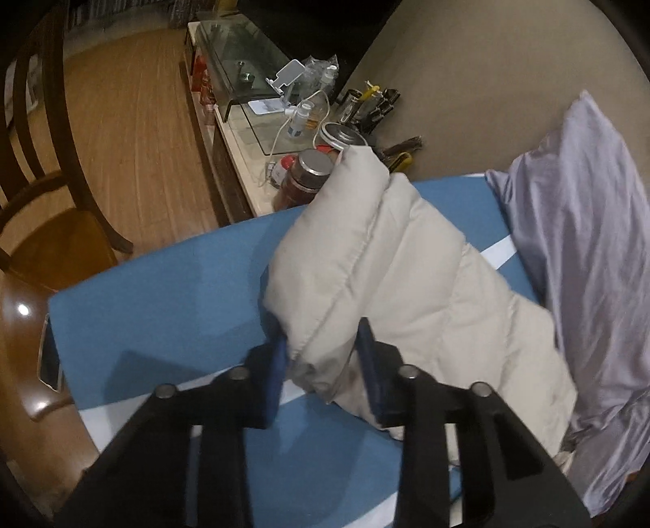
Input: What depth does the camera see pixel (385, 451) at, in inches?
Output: It's roughly 4.9 in from the lens.
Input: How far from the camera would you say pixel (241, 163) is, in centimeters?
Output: That's 59.0 cm.
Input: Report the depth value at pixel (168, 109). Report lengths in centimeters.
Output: Looks like 100.3 cm.
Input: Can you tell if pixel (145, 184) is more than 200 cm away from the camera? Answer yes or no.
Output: no
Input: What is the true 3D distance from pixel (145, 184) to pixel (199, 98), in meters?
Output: About 0.514 m.
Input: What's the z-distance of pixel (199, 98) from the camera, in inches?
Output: 36.7 in.
